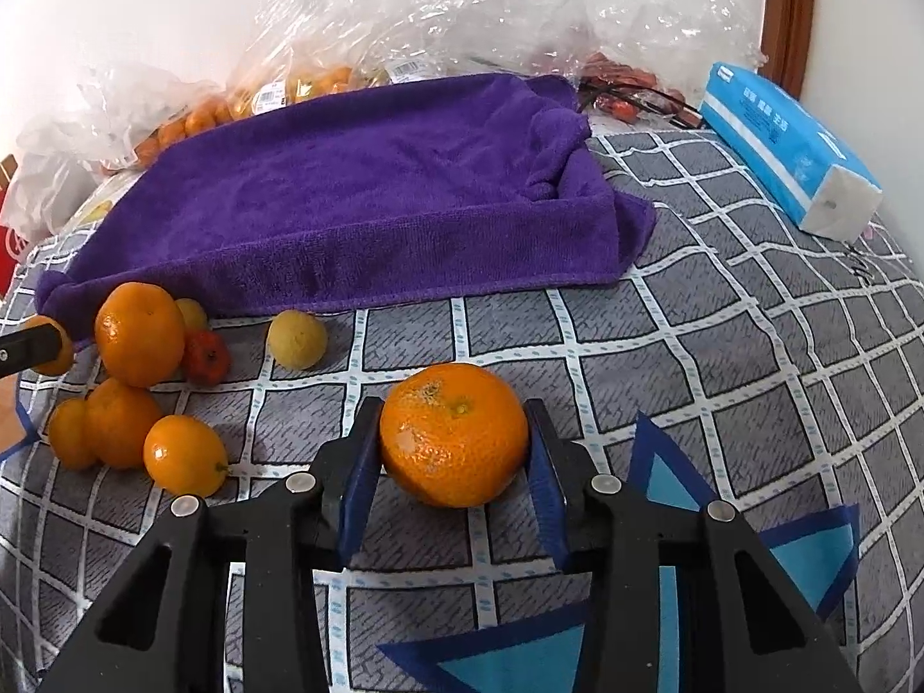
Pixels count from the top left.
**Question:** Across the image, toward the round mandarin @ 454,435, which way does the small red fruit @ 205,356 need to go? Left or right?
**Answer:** right

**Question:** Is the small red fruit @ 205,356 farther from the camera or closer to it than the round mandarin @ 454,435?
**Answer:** farther

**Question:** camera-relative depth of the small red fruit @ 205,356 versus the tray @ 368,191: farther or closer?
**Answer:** closer

